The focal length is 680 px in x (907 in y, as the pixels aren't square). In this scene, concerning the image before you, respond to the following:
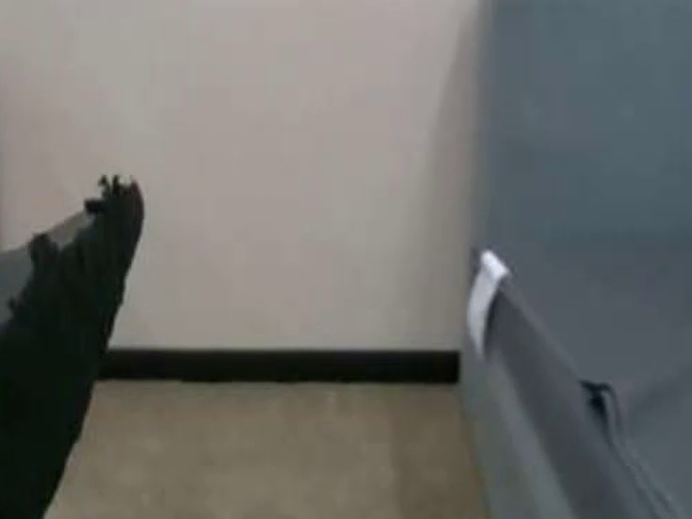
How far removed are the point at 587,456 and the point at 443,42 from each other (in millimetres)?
718

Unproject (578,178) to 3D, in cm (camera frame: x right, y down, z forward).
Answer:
(35.8, -9.4, 103.2)

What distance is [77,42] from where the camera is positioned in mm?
1137

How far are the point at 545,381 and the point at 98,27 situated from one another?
2.812 feet

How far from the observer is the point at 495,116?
1035 millimetres

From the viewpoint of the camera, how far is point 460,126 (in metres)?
1.19

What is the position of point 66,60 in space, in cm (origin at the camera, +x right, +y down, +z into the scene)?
(-46.9, -25.1, 114.2)

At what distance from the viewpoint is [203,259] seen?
1.23m

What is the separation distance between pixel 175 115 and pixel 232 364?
0.36 metres

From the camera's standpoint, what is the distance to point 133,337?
125.6cm

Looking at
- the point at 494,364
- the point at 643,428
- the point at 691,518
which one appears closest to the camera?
the point at 691,518

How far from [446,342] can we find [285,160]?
397mm

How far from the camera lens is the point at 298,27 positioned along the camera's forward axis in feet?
3.75

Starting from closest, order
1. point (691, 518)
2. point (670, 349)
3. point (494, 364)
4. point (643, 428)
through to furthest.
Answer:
point (691, 518) < point (643, 428) < point (670, 349) < point (494, 364)

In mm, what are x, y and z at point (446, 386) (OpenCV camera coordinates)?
(191, 179, 1289)

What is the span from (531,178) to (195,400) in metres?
0.65

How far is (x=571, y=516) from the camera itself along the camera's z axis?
1.942 feet

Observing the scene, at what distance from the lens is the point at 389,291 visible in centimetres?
125.9

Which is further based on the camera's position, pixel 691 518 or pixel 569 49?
pixel 569 49

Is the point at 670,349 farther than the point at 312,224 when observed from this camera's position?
No

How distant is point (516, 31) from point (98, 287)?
3.244ft

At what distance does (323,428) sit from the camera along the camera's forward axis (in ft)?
3.84

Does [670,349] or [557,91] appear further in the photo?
[557,91]
